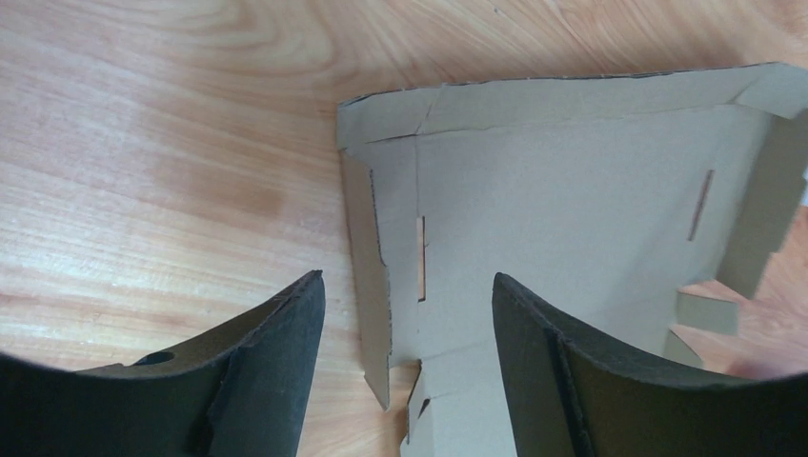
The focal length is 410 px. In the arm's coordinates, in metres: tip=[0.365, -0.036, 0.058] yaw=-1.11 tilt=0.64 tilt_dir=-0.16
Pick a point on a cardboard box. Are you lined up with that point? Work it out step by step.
Cardboard box: pixel (607, 186)
Spot straight below the gripper: (375, 243)
Error right in the picture ~ 0.148 m
Error up in the picture ~ 0.009 m
Picture right, in the arm's axes = (cos(yaw), sin(yaw)) = (cos(-1.11), sin(-1.11)) = (0.445, -0.896)
Picture up, in the arm's axes = (-sin(yaw), cos(yaw)) = (0.896, 0.445)
Move = error right * picture right + error up * picture up = 0.148 * (0.445, -0.896) + 0.009 * (0.896, 0.445) = (0.074, -0.129) m
New position = tip + move = (0.365, -0.036) + (0.074, -0.129) = (0.439, -0.165) m
Distance to move = sqrt(0.074**2 + (-0.129)**2) = 0.149 m
Lined up (within 0.02 m)? 0.149 >= 0.02, so no
